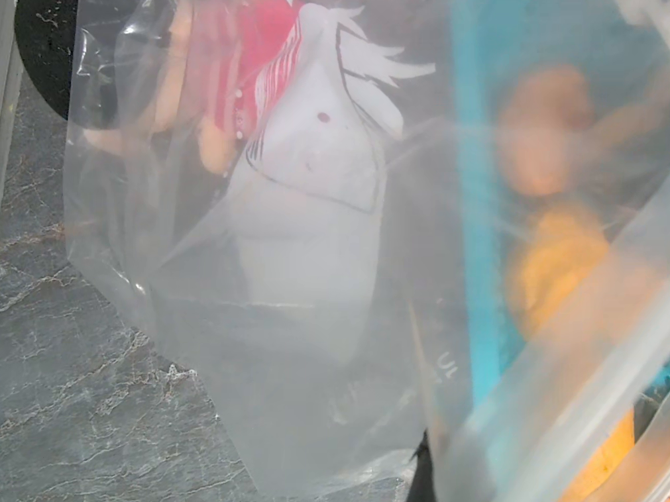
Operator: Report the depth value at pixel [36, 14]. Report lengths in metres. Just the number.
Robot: 0.310
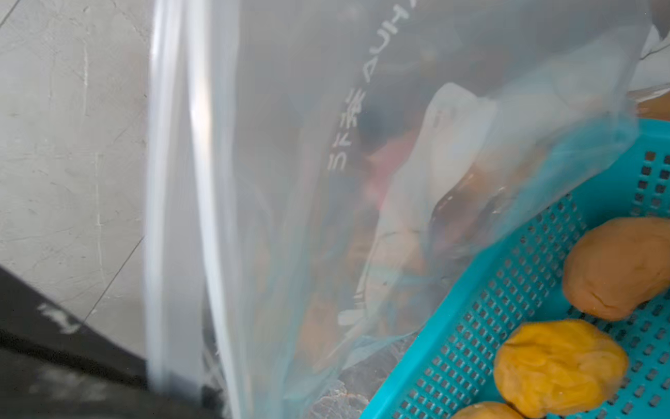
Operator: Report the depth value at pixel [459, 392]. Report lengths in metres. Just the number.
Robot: 0.307
